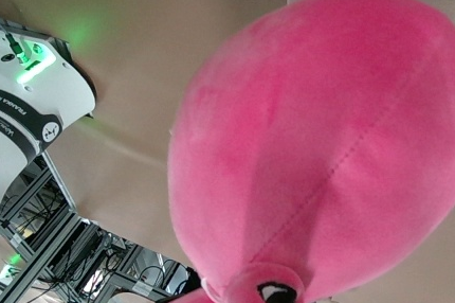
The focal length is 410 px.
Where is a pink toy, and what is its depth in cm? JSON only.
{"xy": [332, 127], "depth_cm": 14.7}
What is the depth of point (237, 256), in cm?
14.9
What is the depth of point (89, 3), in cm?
61.0
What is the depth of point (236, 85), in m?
0.156
